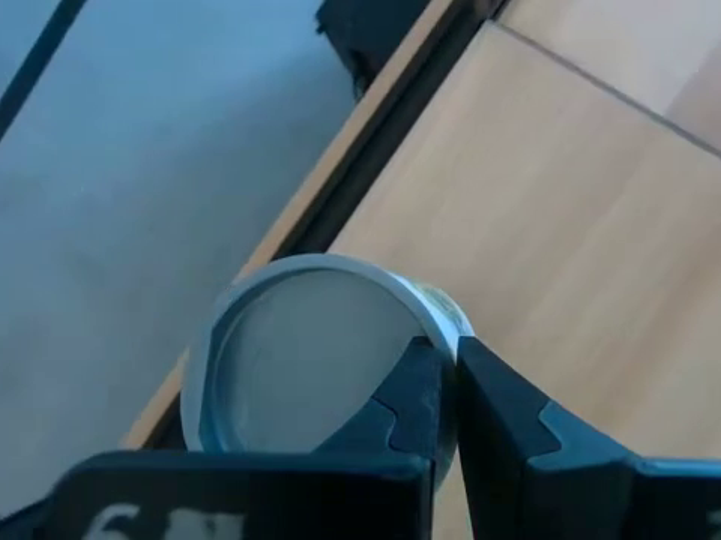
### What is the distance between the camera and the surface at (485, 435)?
7.3cm

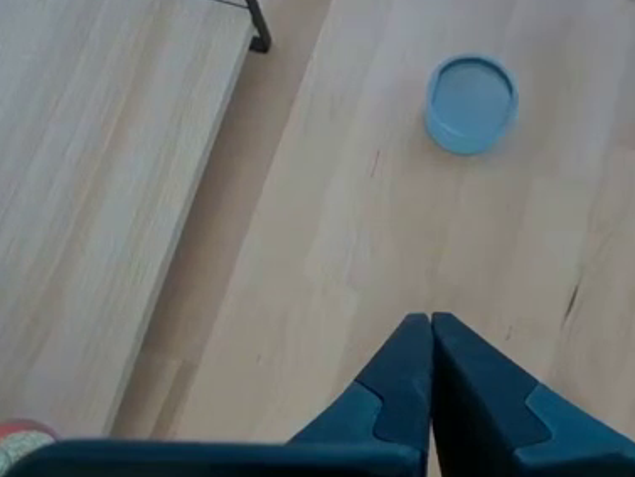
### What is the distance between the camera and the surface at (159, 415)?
38.9cm

